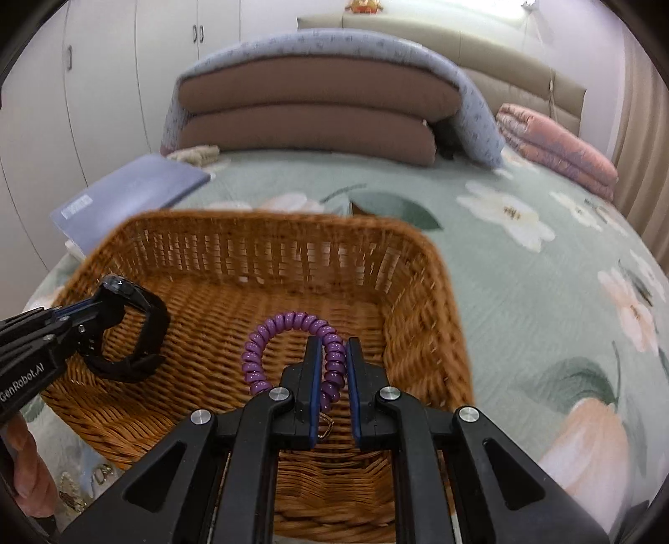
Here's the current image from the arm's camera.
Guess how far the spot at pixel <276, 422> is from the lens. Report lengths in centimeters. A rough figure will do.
7
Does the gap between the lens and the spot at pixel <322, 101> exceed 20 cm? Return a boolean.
True
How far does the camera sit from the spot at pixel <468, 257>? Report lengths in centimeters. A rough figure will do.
26
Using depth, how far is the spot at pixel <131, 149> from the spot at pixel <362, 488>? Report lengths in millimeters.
1427
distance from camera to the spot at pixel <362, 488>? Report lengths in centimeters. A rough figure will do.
10
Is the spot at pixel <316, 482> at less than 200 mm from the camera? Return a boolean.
True
